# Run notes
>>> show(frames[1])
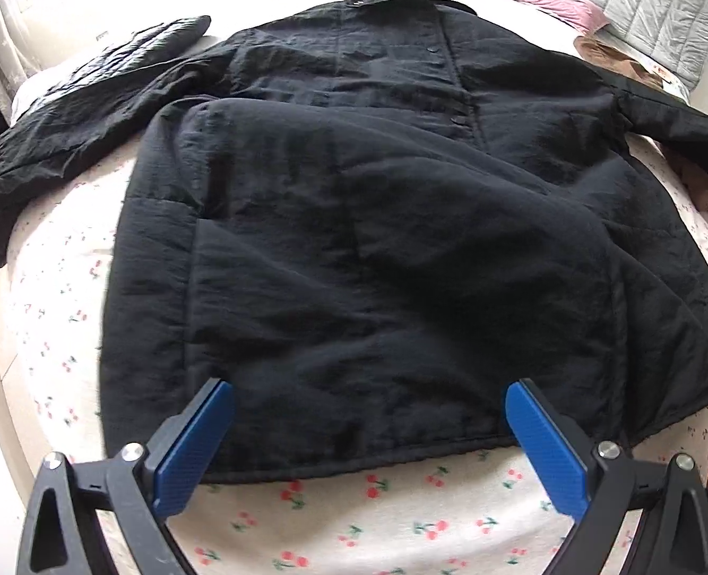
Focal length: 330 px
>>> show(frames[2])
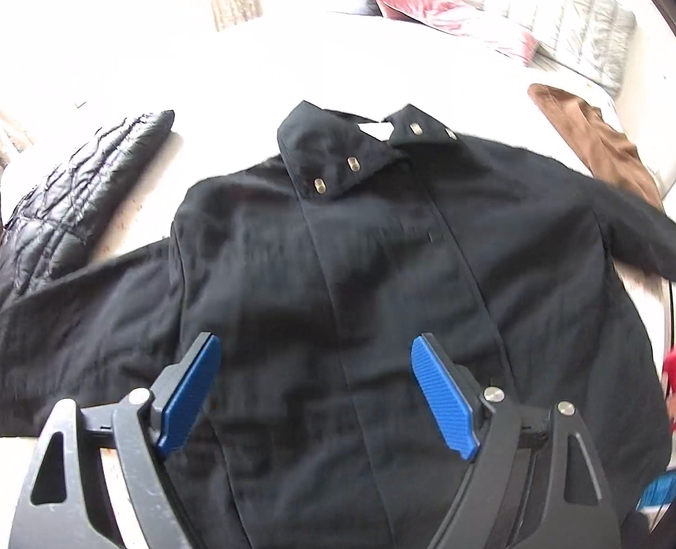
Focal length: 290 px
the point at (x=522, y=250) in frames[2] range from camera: 10.8 inches
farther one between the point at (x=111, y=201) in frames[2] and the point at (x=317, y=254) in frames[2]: the point at (x=111, y=201) in frames[2]
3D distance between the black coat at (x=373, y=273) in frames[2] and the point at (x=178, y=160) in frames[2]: 14.3 inches
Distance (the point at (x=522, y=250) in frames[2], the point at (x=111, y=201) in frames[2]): 21.2 inches
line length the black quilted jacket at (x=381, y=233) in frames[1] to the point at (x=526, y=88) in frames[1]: 11.8 inches
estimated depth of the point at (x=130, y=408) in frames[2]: 2.2 inches
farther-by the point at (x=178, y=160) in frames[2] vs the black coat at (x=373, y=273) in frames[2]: 5.0 inches
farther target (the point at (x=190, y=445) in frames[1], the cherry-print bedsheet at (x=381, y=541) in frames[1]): the cherry-print bedsheet at (x=381, y=541) in frames[1]
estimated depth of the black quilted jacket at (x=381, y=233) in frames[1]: 6.8 inches
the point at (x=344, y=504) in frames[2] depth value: 6.7 inches
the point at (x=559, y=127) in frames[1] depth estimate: 9.8 inches
